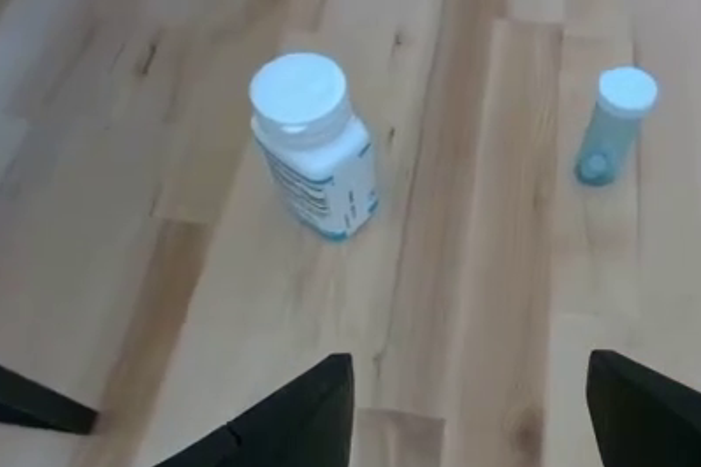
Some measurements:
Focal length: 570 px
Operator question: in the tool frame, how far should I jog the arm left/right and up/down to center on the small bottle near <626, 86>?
Right 0.083 metres / up 0.050 metres
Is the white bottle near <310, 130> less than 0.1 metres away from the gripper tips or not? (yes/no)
No
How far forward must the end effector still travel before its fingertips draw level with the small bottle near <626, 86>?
About 0.175 metres
